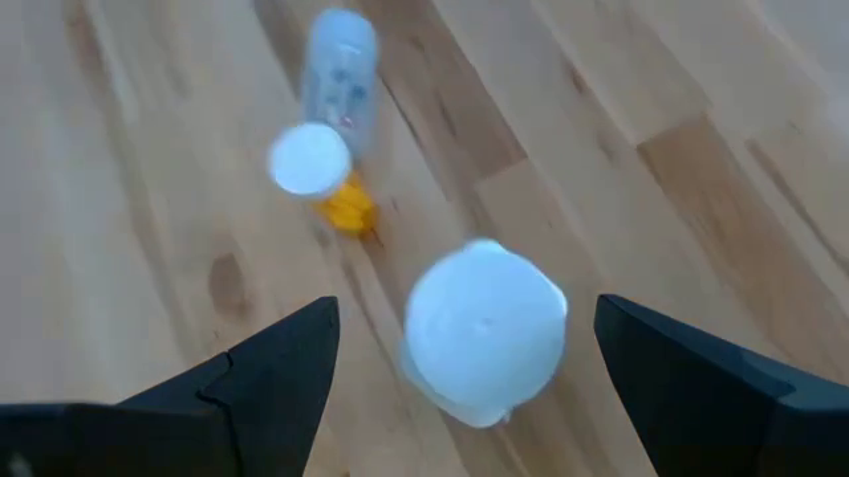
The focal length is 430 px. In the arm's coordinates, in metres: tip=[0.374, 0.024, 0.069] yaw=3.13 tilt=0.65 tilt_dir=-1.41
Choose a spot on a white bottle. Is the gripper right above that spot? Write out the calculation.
White bottle: pixel (487, 306)
Spot straight below the gripper: (474, 311)
Gap right in the picture ≈ 0.004 m
Gap up in the picture ≈ 0.001 m
Picture right, in the arm's axes = (cos(yaw), sin(yaw)) = (cos(3.13), sin(3.13)) = (-1.000, 0.012)
Picture up, in the arm's axes = (-sin(yaw), cos(yaw)) = (-0.012, -1.000)
Move = gap right · picture right + gap up · picture up = 0.004 · (-1.000, 0.012) + 0.001 · (-0.012, -1.000) = (-0.004, -0.001) m
Goal = tip + move = (0.374, 0.024) + (-0.004, -0.001) = (0.370, 0.023) m
Length of the move = √((-0.004)² + (-0.001)²) = 0.004 m
Lined up (within 0.02 m)? 0.004 < 0.02, so yes
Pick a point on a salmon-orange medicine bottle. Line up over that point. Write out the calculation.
Salmon-orange medicine bottle: pixel (311, 170)
Spot straight below the gripper: (474, 311)
Gap right in the picture ≈ -0.054 m
Gap up in the picture ≈ 0.049 m
Picture right, in the arm's axes = (cos(yaw), sin(yaw)) = (cos(3.13), sin(3.13)) = (-1.000, 0.012)
Picture up, in the arm's axes = (-sin(yaw), cos(yaw)) = (-0.012, -1.000)
Move = gap right · picture right + gap up · picture up = -0.054 · (-1.000, 0.012) + 0.049 · (-0.012, -1.000) = (0.053, -0.050) m
Goal = tip + move = (0.374, 0.024) + (0.053, -0.050) = (0.427, -0.026) m
Length of the move = √(0.053² + (-0.050)²) = 0.073 m
Lined up before the move (within 0.02 m)? 0.073 ≥ 0.02, so no
